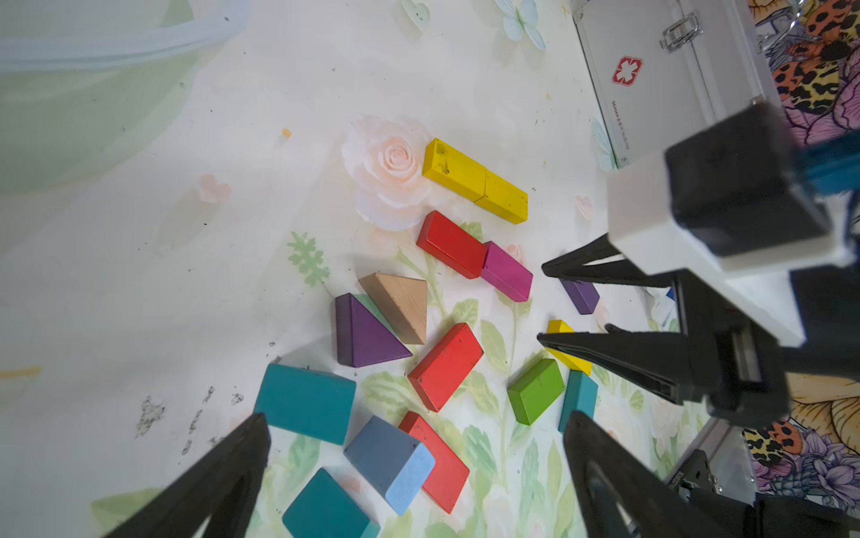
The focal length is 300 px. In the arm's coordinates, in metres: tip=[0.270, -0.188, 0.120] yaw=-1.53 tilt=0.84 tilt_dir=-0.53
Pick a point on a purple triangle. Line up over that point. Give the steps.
Purple triangle: at (361, 337)
Spot straight below the gripper: (345, 390)
Offset right in the picture ≈ 0.011 m
Offset up in the picture ≈ 0.026 m
Picture right, in the arm's axes = (cos(yaw), sin(yaw)) = (cos(-1.53), sin(-1.53)) = (0.041, -0.999)
Picture up, in the arm's axes = (-sin(yaw), cos(yaw)) = (0.999, 0.041)
Move = offset right × picture right + offset up × picture up = 0.011 × (0.041, -0.999) + 0.026 × (0.999, 0.041) = (0.026, -0.010) m
Target = tip + move = (0.270, -0.188) + (0.026, -0.010) = (0.296, -0.198) m
Distance to move = √(0.026² + (-0.010)²) = 0.028 m
Lined up before moving (within 0.02 m)? 0.028 ≥ 0.02, so no
